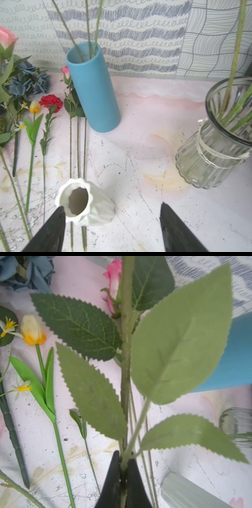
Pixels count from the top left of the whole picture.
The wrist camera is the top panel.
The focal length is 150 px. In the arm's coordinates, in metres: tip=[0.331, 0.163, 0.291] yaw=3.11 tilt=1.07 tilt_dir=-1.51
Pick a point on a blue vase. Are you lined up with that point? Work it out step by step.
Blue vase: at (93, 89)
Where the gripper would land if it went straight down: (132, 230)
Offset right in the picture ≈ -0.056 m
Offset up in the picture ≈ 0.225 m
Picture right, in the arm's axes = (cos(yaw), sin(yaw)) = (cos(3.11), sin(3.11)) = (-1.000, 0.032)
Picture up, in the arm's axes = (-sin(yaw), cos(yaw)) = (-0.032, -1.000)
Move = offset right × picture right + offset up × picture up = -0.056 × (-1.000, 0.032) + 0.225 × (-0.032, -1.000) = (0.049, -0.227) m
New position = tip + move = (0.331, 0.163) + (0.049, -0.227) = (0.380, -0.064) m
Length of the move = √(0.049² + (-0.227)²) = 0.232 m
Lined up (within 0.02 m)? 0.232 ≥ 0.02, so no
